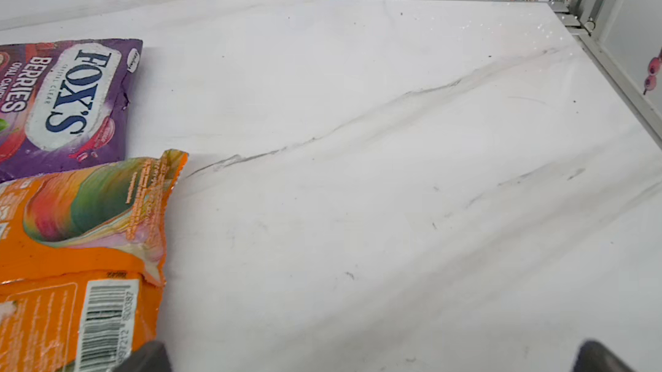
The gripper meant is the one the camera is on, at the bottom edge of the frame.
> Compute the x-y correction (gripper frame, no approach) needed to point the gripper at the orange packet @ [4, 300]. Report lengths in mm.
Left 136 millimetres, then down 38 millimetres
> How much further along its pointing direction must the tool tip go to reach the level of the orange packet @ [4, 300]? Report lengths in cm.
~5.2 centimetres
